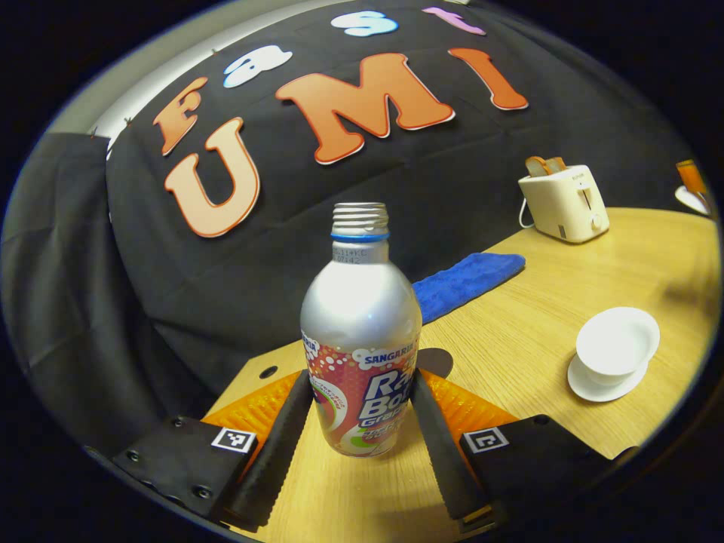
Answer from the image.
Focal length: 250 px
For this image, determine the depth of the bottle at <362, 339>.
91 mm
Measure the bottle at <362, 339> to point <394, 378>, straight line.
31 mm
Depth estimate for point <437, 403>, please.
95 mm
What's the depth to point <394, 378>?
101 mm
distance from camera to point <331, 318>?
95 mm
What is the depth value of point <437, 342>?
331 mm
